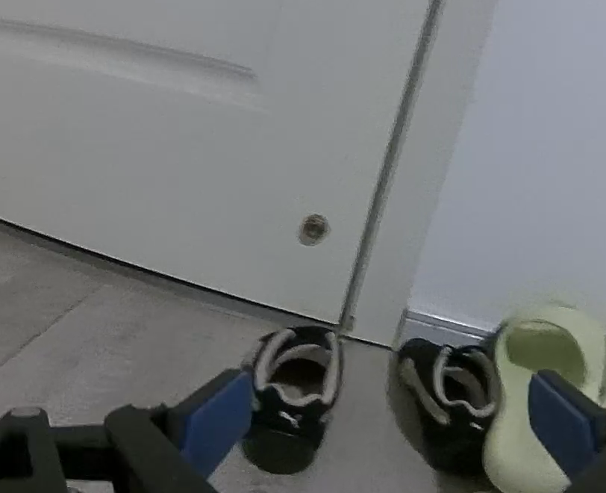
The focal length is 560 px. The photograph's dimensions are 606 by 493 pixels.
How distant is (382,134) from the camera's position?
64.7 centimetres

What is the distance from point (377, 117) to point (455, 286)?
24.0cm

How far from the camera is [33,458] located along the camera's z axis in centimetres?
7.8

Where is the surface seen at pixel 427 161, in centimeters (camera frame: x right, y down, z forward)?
(14.6, -10.1, 64.6)

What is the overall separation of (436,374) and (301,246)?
250 mm

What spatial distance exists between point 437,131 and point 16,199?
611 mm

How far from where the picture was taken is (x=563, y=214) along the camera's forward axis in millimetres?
659

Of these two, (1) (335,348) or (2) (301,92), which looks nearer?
(1) (335,348)

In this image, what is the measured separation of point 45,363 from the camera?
527 millimetres

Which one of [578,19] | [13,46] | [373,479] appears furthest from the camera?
[13,46]

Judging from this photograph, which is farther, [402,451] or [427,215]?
[427,215]

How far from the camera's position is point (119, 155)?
71.6 cm

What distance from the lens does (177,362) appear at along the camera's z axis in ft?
1.95

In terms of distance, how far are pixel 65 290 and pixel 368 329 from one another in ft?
1.30

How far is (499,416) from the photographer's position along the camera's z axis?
0.46 m

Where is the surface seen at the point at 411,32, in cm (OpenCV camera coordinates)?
(12.0, -24.9, 60.8)

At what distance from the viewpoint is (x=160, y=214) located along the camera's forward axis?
2.386 ft

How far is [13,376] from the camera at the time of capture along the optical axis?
0.49m

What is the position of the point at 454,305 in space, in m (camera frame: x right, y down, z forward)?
(0.198, 0.077, 0.712)

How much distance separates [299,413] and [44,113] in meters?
0.56

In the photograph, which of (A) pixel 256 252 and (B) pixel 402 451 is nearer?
(B) pixel 402 451

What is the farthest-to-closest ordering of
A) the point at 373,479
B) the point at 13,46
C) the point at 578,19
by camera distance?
the point at 13,46 > the point at 578,19 > the point at 373,479

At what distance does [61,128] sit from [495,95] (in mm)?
580
